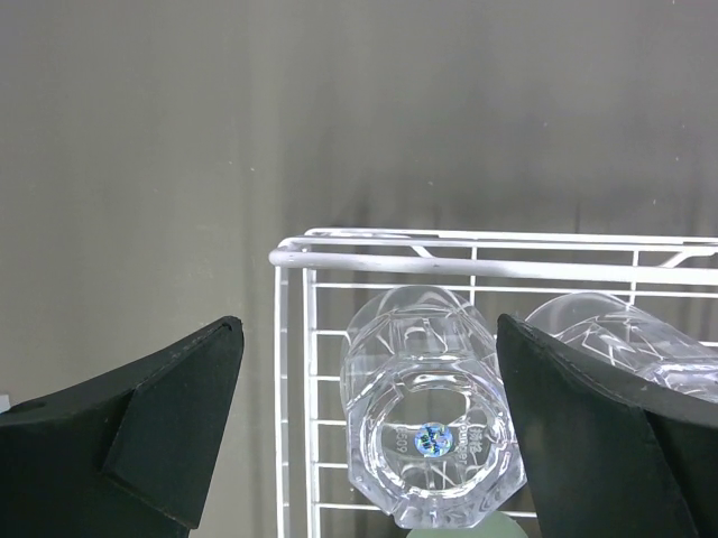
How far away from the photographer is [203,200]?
0.277 meters

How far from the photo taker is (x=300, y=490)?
30.2 cm

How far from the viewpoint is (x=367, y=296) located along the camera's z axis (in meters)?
0.280

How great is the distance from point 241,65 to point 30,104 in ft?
0.458

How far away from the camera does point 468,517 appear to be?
0.155 m

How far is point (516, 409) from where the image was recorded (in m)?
0.128

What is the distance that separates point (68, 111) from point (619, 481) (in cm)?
33.5

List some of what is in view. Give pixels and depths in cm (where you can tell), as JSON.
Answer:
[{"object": "dish rack", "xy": [370, 260], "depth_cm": 13.6}, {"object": "clear glass", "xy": [432, 436]}]

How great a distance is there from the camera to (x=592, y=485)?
0.084 meters

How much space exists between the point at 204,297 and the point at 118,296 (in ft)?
0.195

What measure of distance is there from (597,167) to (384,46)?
146mm

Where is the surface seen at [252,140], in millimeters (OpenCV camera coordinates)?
(-69, -80, 270)

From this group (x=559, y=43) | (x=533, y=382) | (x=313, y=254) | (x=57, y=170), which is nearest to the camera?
(x=533, y=382)

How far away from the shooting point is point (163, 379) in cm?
9.4

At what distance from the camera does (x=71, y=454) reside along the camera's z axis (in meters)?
0.066

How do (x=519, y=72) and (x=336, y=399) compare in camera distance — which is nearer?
(x=519, y=72)

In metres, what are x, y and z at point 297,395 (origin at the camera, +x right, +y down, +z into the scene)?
(-0.045, 0.084, 0.292)

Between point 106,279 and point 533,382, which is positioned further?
point 106,279
